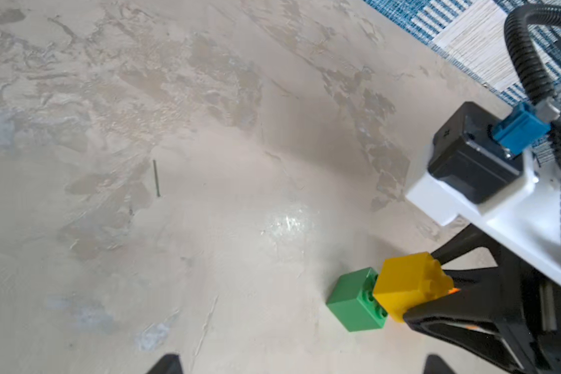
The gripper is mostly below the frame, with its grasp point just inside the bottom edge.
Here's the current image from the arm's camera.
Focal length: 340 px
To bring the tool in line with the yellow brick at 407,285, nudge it right.
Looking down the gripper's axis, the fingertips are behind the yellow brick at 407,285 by 11.2 cm.
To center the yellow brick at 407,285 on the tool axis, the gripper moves 7.0 cm to the right and 7.4 cm down.
